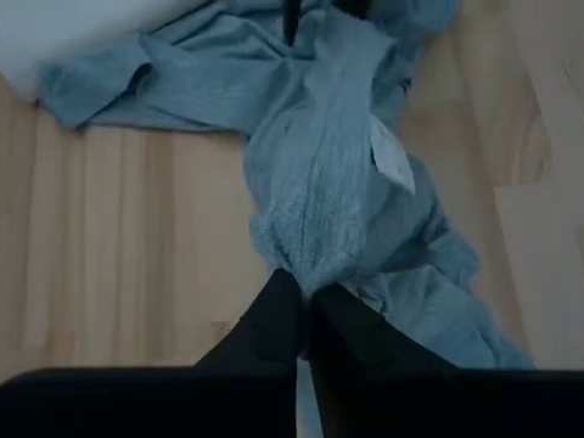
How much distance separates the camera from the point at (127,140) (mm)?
364

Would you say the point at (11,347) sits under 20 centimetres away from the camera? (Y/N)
N

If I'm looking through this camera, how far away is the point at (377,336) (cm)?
6.9

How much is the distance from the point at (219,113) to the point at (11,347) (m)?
0.274

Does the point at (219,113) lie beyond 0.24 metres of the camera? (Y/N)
Y

